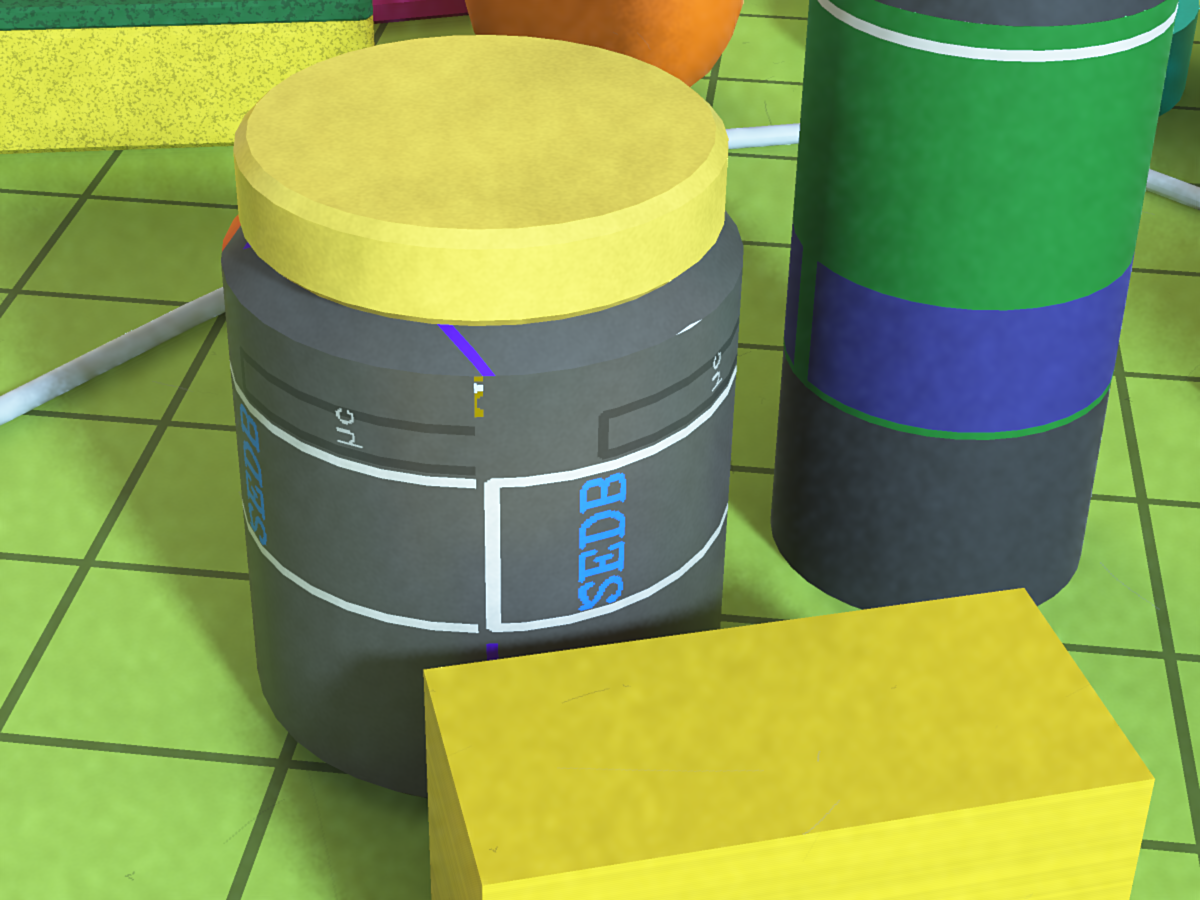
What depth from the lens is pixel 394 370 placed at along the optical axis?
292 millimetres

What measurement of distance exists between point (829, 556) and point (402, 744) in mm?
97

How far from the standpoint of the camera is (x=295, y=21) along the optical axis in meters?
0.534

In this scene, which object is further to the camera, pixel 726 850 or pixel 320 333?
pixel 320 333

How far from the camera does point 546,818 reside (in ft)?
0.895

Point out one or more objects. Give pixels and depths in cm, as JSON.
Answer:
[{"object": "jar", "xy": [474, 372], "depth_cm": 29.1}]

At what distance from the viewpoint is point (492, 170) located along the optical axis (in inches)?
11.82

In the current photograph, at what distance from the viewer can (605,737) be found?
0.286 metres

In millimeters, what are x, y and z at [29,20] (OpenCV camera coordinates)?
(-142, -107, 525)

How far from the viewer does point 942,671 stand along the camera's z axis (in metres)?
0.300

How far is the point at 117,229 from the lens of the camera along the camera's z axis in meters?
0.511

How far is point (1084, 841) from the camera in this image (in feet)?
0.934

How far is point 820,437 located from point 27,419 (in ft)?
0.556

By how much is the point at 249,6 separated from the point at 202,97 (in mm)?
28

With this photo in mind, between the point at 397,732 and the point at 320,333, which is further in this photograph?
the point at 397,732

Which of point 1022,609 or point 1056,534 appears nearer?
point 1022,609

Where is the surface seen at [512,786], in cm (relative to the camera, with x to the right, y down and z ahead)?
(-1.2, 4.4, 27.8)

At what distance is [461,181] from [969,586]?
13.5 centimetres
